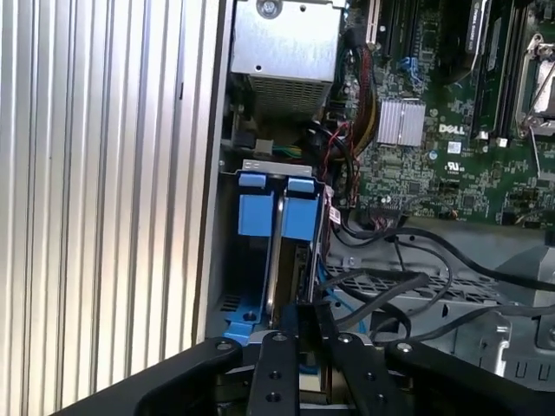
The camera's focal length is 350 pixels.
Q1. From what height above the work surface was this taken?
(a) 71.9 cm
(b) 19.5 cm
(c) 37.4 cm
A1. c

